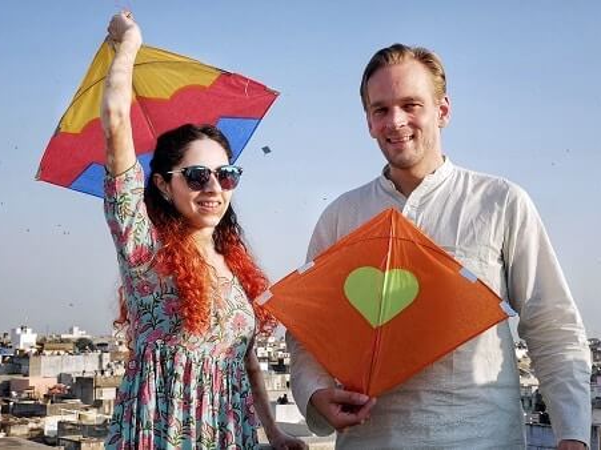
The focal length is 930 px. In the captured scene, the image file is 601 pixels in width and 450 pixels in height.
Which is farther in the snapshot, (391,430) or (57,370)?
(57,370)

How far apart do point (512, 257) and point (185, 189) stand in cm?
111

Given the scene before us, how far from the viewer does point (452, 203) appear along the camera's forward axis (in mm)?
3043

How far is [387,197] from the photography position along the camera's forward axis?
10.4 feet

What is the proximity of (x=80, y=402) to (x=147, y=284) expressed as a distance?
2629 cm

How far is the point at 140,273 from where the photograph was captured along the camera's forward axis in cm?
301

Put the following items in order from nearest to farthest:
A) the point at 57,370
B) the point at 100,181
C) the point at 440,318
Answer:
the point at 440,318
the point at 100,181
the point at 57,370

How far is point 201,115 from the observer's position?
12.4ft

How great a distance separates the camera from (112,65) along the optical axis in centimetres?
295

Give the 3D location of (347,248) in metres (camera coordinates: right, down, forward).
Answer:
(0.15, 0.08, 2.99)

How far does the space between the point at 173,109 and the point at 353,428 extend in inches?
60.5

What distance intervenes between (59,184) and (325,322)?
4.44 feet

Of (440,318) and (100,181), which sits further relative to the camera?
(100,181)

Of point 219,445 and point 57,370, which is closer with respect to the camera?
point 219,445

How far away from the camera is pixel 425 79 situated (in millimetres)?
2978

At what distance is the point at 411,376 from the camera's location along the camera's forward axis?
2869 mm

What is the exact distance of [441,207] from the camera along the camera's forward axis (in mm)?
3052

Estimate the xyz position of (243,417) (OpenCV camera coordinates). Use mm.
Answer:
(-193, 650, 3129)

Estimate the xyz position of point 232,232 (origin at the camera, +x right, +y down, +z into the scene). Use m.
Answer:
(-0.25, 0.03, 3.46)

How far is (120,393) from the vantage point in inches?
119

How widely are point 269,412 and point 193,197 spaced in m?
0.85

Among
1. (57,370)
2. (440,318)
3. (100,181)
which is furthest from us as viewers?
(57,370)

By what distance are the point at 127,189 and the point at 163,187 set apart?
33 cm
